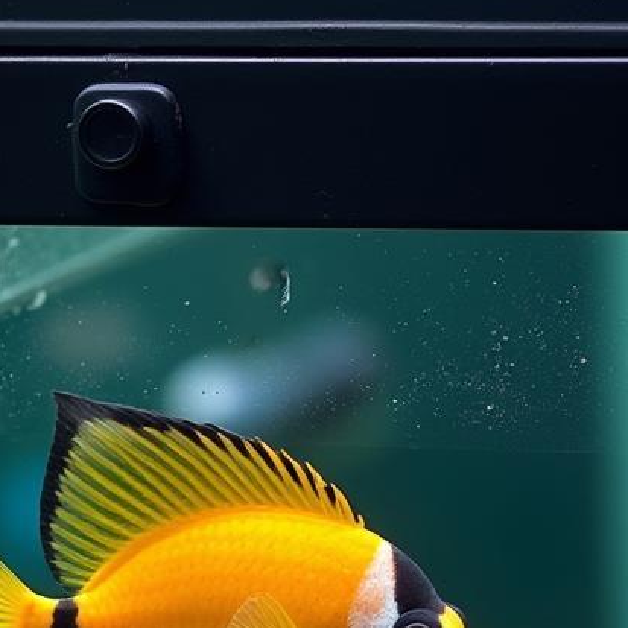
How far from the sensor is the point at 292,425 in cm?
48

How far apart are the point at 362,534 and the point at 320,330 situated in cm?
6

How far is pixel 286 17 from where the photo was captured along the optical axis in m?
0.49

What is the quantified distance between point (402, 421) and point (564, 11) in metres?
0.10

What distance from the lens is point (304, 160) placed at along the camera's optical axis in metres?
0.48

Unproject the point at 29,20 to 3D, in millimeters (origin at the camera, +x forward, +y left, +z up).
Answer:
(504, 64, 66)

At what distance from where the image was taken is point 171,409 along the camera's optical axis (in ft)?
1.55

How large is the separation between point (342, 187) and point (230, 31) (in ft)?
0.14

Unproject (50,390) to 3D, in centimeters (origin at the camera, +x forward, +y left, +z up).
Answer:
(49, 6, -2)

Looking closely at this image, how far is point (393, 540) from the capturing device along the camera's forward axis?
0.46 meters

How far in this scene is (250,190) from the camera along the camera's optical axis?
18.9 inches

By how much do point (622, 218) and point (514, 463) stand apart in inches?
11.3

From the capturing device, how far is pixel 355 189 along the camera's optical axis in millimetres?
477

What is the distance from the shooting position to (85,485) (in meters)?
0.46

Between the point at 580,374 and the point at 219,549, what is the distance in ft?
0.29

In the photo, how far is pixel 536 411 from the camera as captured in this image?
477 millimetres

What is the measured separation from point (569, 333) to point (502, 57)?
0.20 feet

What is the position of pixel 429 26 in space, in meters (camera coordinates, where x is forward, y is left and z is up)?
(0.48, -0.03, 0.06)
